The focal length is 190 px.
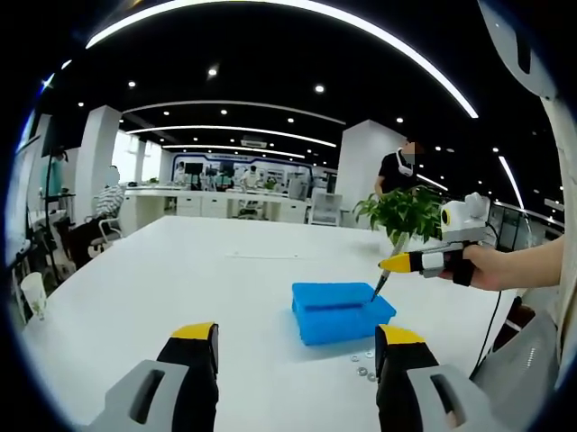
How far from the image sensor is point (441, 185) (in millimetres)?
3883

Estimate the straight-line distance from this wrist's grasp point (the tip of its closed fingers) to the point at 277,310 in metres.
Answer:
0.252

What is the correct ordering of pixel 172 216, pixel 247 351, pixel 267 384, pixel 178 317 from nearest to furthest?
pixel 267 384
pixel 247 351
pixel 178 317
pixel 172 216

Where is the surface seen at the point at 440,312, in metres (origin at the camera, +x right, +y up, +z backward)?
(0.368, -0.202, -0.360)

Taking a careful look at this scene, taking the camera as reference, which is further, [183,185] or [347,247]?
[183,185]

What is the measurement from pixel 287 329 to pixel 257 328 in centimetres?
5.1

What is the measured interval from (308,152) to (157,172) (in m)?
5.187

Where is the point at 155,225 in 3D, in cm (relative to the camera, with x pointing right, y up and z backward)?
(-69.2, 4.6, -73.0)

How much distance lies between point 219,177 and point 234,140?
123.5 centimetres

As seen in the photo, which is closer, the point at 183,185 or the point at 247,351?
the point at 247,351

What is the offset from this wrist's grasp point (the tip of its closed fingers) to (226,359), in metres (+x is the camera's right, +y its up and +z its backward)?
(-0.102, -0.114, -0.092)

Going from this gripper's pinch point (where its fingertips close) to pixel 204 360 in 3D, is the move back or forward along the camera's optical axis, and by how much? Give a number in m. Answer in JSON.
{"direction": "back", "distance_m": 0.053}

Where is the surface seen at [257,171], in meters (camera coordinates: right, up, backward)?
(-1.175, 1.824, -5.147)

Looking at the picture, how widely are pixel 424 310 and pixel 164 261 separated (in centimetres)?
70.3

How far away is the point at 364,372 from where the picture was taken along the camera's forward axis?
0.211 m

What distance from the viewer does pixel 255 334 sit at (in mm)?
272

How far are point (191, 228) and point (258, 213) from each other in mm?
3943

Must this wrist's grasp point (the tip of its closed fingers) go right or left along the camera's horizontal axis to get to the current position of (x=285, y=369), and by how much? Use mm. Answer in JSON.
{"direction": "left", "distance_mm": 21}

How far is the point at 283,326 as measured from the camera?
30.2 centimetres

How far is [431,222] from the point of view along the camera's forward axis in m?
0.649

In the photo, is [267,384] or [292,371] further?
[292,371]

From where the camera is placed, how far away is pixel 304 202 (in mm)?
2880

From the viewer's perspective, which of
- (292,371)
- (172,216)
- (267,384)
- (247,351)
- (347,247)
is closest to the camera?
(267,384)

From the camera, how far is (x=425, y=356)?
0.060 m

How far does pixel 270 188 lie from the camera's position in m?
5.196

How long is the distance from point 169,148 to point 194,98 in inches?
131.26

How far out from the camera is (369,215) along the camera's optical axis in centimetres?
84.8
